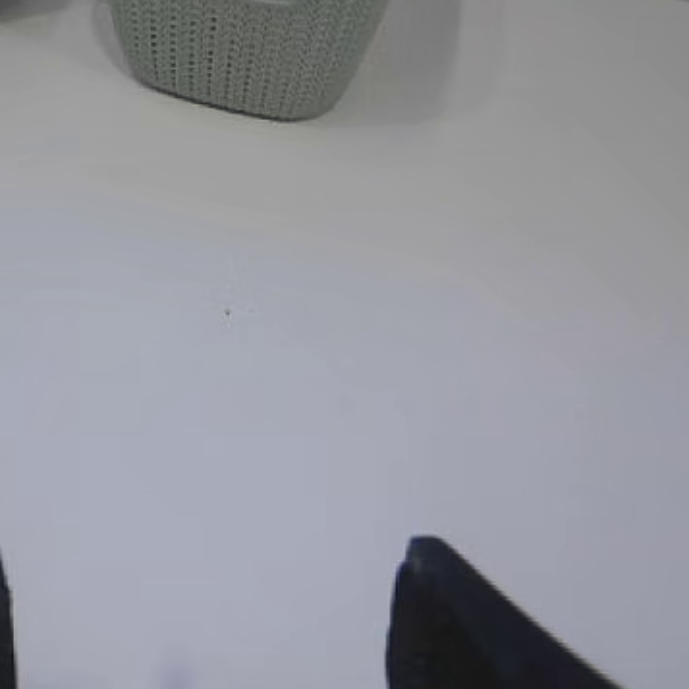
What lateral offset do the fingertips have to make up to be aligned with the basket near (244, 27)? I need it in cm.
3.1 centimeters to the right, approximately.

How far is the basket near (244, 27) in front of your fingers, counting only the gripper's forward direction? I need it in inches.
15.6 inches or so.

